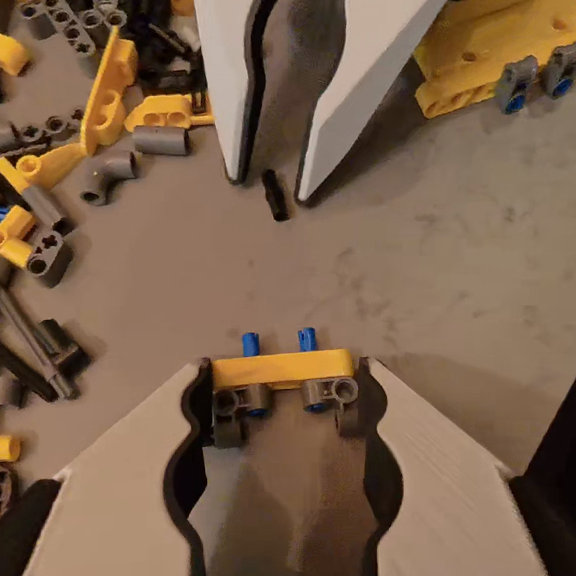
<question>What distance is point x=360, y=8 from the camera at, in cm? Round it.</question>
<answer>15</answer>
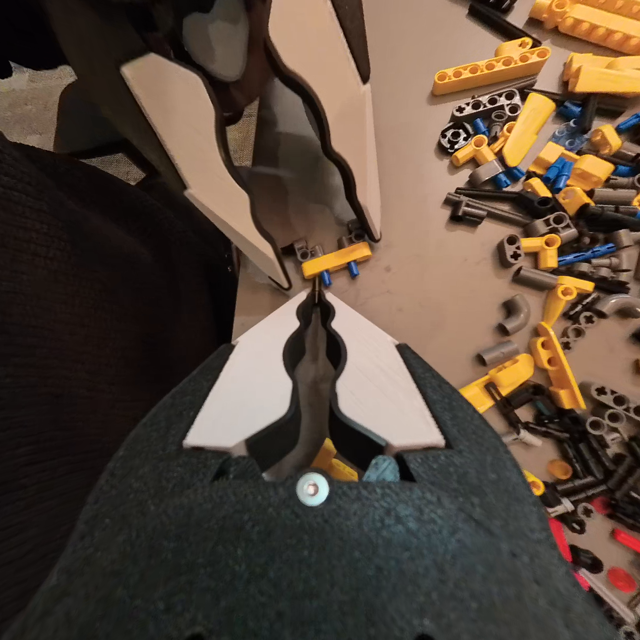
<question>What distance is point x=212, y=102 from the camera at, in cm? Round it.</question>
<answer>10</answer>
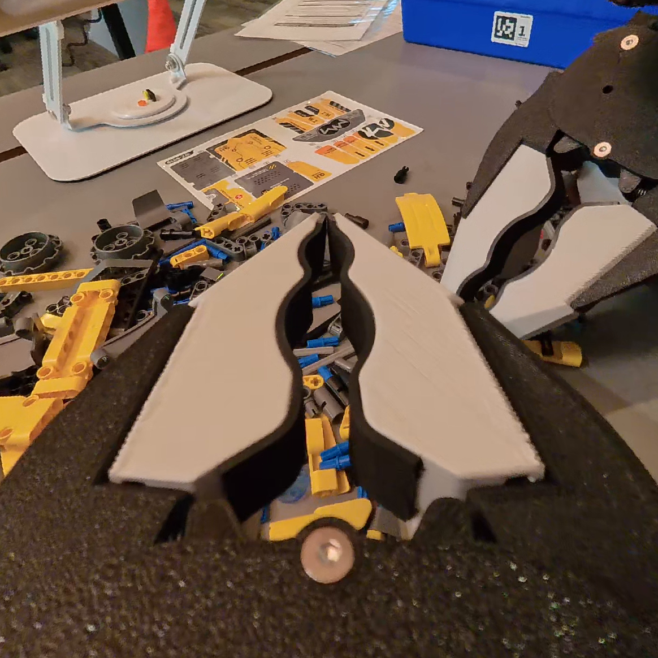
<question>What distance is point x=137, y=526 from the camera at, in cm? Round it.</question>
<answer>6</answer>
